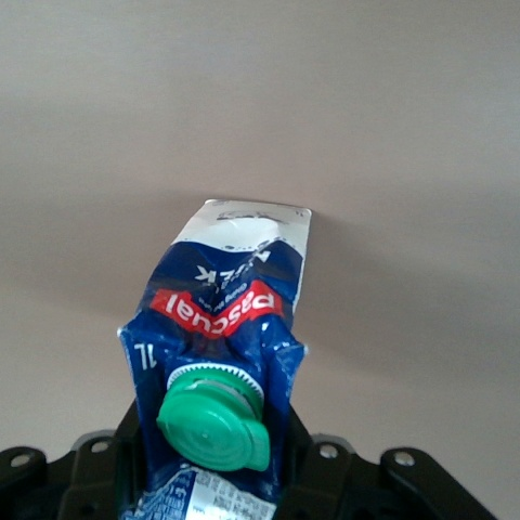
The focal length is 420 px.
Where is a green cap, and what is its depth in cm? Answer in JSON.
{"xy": [210, 414], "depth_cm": 11.8}
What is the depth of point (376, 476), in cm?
10.5
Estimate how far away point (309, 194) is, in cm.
29.3
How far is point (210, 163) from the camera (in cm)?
29.6
